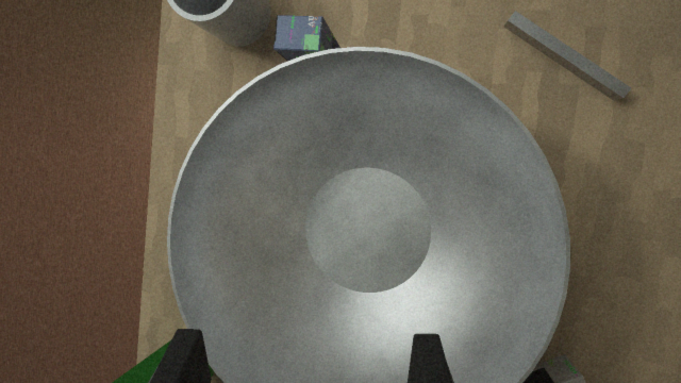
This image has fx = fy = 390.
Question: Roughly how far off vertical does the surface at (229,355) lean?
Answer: About 13 degrees.

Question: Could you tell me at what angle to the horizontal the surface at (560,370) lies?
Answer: About 90 degrees.

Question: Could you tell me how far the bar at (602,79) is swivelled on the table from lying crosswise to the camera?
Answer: About 37 degrees.

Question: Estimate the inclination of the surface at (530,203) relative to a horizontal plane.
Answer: About 65 degrees.

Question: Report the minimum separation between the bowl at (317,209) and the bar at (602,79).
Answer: About 0.09 m.

